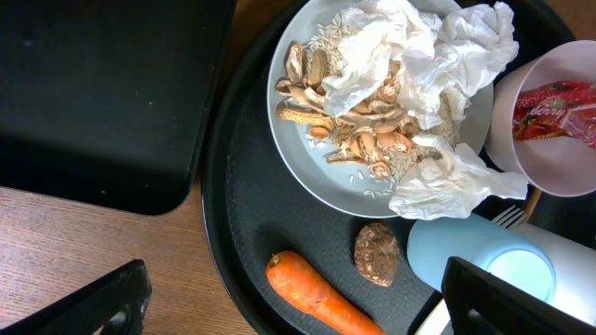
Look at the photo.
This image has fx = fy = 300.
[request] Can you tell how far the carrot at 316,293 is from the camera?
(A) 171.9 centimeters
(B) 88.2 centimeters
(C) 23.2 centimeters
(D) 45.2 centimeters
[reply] (C)
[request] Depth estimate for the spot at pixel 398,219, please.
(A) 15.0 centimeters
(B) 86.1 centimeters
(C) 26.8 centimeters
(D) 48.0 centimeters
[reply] (C)
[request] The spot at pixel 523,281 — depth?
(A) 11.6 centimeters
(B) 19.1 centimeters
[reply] (B)
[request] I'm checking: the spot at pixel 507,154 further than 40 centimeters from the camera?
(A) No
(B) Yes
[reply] (A)
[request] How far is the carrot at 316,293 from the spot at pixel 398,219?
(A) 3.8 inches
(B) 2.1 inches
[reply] (A)
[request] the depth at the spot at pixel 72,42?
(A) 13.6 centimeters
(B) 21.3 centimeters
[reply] (B)
